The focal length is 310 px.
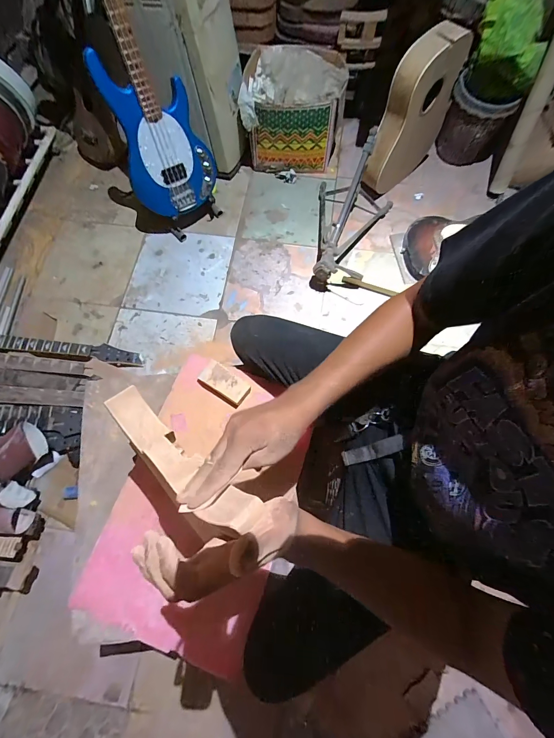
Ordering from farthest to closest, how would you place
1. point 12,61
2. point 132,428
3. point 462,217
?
point 12,61
point 462,217
point 132,428

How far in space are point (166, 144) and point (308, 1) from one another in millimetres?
784

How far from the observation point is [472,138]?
129.5 cm

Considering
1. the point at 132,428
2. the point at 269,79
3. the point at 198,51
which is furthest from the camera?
the point at 269,79

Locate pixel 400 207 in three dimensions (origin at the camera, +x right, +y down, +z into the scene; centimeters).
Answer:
(54.4, -71.0, 138.5)

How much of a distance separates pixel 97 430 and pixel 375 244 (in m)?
1.225

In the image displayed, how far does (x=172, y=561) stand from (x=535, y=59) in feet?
5.757

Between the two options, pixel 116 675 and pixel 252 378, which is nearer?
pixel 252 378

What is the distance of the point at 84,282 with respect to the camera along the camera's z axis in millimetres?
1276

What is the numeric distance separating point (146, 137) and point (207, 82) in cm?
32.9

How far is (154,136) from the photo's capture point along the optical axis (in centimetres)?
105.9

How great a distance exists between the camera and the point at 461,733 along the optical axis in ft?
2.758

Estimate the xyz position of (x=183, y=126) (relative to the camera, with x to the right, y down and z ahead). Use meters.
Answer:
(-0.325, -0.839, 1.091)

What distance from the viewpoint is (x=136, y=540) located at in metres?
0.624

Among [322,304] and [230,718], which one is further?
[322,304]

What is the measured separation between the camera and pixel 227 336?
120.0 centimetres

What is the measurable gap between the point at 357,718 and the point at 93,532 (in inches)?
34.58

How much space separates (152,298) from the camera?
4.102 feet

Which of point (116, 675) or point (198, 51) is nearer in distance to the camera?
point (116, 675)

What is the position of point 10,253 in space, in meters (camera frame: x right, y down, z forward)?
(-1.150, -0.498, 1.358)

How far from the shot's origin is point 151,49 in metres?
1.000

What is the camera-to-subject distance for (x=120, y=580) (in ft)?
1.931

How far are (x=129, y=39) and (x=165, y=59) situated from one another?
0.576 ft
